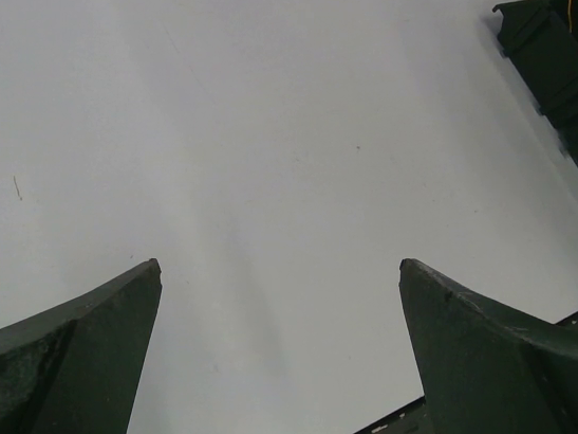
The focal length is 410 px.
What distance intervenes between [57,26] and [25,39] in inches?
1.34

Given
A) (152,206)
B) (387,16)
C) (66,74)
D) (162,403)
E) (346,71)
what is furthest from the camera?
(387,16)

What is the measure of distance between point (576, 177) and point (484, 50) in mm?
194

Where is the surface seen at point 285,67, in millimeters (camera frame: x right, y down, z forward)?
(-4, -168, 464)

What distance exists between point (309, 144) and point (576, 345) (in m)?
0.379

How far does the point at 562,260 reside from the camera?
44.6 centimetres

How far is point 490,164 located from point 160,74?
379mm

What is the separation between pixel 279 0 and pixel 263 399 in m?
0.440

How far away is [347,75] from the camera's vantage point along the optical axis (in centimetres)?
47.6

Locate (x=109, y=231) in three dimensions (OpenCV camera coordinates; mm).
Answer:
(-162, 13, 369)

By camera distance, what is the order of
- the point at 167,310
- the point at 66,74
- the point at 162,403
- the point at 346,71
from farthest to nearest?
1. the point at 346,71
2. the point at 66,74
3. the point at 167,310
4. the point at 162,403

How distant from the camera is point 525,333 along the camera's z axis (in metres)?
0.081

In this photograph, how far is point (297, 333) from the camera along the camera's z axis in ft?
1.214

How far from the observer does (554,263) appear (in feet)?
1.453

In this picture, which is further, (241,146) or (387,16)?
(387,16)

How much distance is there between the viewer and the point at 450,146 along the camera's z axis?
470mm

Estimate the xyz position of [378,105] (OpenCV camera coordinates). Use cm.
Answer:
(10.2, -12.7, 47.0)

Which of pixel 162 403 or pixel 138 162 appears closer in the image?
pixel 162 403

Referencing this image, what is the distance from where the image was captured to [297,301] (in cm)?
38.0

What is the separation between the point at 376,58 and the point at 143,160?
295 mm

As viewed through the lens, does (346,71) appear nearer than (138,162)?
No

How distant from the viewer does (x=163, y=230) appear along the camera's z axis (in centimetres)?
37.9

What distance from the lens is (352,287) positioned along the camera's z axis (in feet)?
1.292
